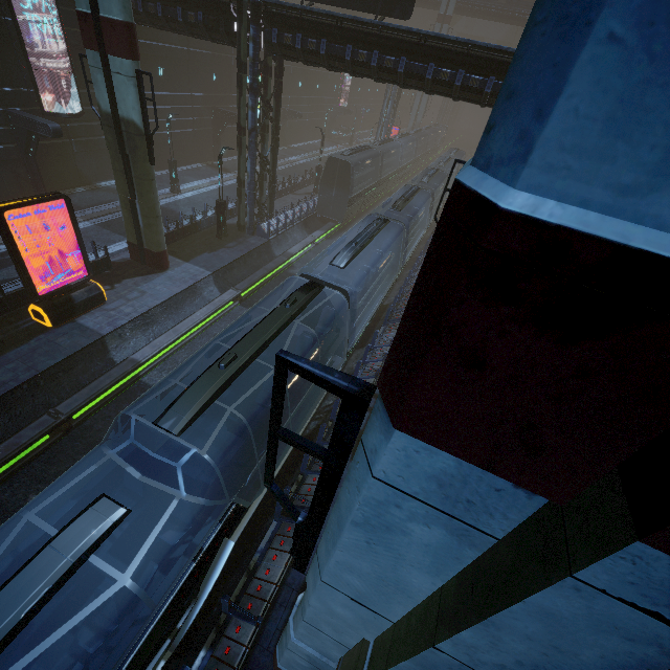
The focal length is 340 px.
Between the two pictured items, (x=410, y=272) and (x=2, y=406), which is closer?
(x=2, y=406)

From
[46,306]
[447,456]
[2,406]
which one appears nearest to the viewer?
[447,456]

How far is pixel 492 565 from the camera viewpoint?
2596 mm

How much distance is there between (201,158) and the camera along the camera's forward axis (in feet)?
114

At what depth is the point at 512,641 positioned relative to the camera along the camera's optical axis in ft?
7.89

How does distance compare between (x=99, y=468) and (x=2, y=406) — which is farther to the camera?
(x=2, y=406)

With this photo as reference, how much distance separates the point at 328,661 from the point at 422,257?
24.5 meters

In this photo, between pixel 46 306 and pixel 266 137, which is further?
pixel 266 137

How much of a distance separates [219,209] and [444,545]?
2275cm

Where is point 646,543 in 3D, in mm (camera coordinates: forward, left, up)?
(1429, -1328, -891)

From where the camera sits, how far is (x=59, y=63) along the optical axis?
69.1 ft

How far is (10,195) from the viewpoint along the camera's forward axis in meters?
21.4

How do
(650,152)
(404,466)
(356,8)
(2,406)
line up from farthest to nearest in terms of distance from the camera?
(356,8)
(2,406)
(404,466)
(650,152)

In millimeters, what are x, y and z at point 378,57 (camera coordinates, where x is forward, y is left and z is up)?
(15523, -2013, 12880)

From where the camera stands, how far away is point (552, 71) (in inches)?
33.9

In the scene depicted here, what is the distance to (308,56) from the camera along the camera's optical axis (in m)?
16.8

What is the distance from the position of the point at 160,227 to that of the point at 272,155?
388 inches

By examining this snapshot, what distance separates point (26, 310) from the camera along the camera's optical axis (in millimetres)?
14312

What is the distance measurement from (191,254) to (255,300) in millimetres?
4984

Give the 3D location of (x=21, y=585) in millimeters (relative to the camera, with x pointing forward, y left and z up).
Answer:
(4363, 4084, -3266)

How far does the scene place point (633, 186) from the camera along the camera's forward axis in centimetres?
87

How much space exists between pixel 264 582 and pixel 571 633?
7.98 metres

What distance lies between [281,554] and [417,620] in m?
5.95
